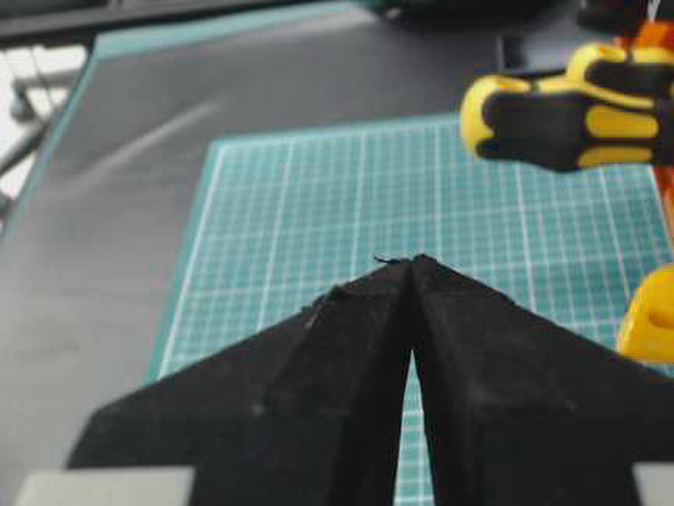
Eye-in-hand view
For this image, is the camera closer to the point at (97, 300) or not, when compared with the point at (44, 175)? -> Yes
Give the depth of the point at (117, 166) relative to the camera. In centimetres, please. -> Around 67.8 centimetres
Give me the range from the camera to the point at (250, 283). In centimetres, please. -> Around 56.7 centimetres
